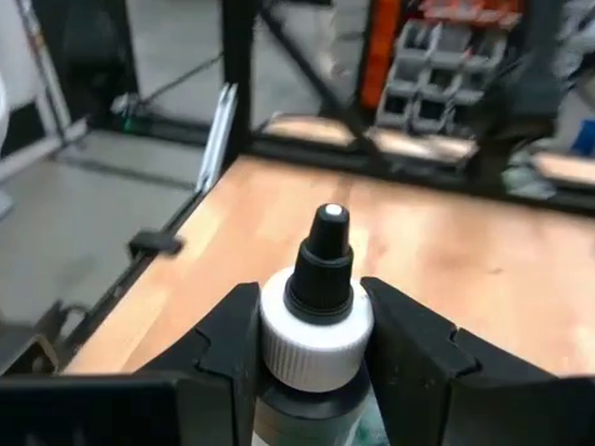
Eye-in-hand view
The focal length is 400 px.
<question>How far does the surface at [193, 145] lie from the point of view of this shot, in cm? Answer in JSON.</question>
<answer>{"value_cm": 61.9}</answer>
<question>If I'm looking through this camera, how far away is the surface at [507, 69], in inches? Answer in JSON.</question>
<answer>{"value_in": 18.5}</answer>
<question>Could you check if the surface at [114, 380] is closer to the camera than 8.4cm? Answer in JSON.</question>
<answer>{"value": true}</answer>
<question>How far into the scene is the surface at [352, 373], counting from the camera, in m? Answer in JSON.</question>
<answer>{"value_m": 0.092}</answer>
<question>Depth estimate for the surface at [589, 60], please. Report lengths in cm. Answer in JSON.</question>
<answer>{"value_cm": 173.0}</answer>
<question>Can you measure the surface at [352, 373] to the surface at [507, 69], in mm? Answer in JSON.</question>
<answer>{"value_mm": 489}</answer>
